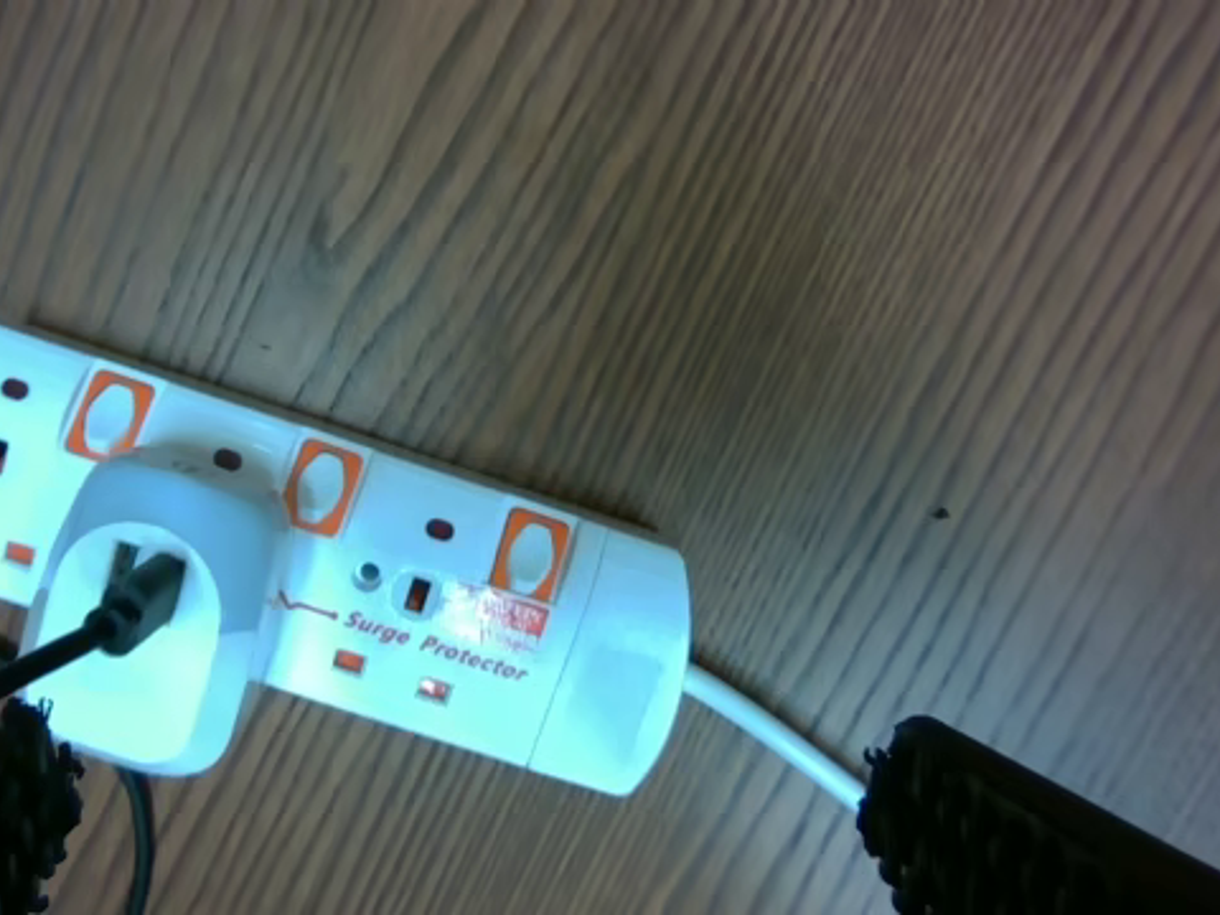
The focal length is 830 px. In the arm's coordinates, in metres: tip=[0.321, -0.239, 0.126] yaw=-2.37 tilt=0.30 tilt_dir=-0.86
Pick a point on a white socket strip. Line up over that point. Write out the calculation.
White socket strip: pixel (471, 613)
Where the gripper would land: (482, 538)
Gap right in the image ≈ -0.003 m
Gap up in the image ≈ -0.018 m
Image right, in the arm's axes = (cos(yaw), sin(yaw)) = (cos(-2.37), sin(-2.37)) = (-0.717, -0.697)
Image up, in the arm's axes = (-sin(yaw), cos(yaw)) = (0.697, -0.717)
Move = gap right · image right + gap up · image up = -0.003 · (-0.717, -0.697) + (-0.018) · (0.697, -0.717) = (-0.010, 0.015) m
New position = tip + move = (0.321, -0.239) + (-0.010, 0.015) = (0.311, -0.224) m
Length of the move = √((-0.010)² + 0.015²) = 0.018 m
Already lined up (within 0.02 m)? 0.018 < 0.02, so yes
